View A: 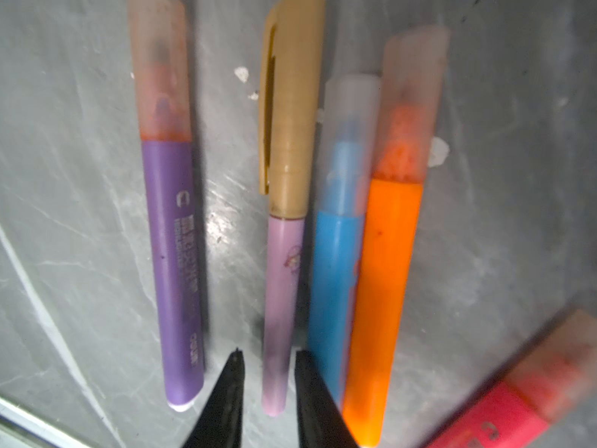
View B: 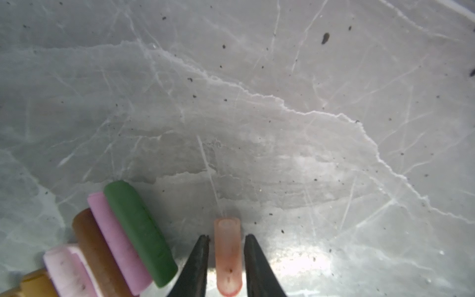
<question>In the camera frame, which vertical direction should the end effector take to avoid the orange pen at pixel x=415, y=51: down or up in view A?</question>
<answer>down</answer>
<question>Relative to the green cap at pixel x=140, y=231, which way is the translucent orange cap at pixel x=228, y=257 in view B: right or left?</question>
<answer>right</answer>
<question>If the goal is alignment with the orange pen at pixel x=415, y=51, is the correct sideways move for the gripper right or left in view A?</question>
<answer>right</answer>
